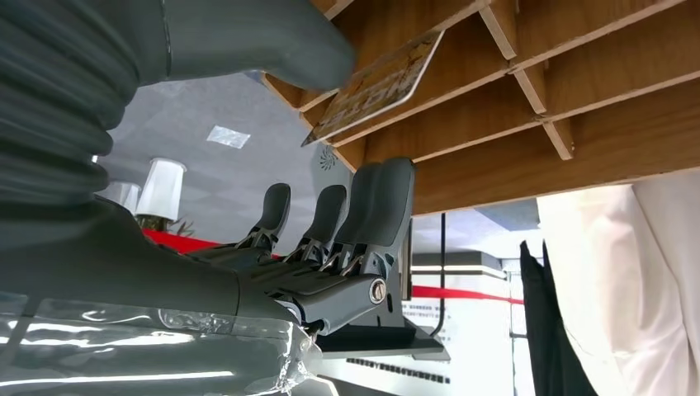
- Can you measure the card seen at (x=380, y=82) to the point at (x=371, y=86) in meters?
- 0.007 m
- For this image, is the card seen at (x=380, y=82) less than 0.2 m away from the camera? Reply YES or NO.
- YES
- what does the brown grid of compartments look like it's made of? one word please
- wood
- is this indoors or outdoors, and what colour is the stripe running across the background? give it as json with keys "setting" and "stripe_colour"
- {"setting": "indoors", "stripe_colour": "red"}
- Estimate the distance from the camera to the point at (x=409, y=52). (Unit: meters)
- 0.141 m
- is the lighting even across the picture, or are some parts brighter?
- it's uneven, with the white areas at the lower right looking very bright and the grey area at the upper left dimmer.
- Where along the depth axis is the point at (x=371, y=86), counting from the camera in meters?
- 0.145 m
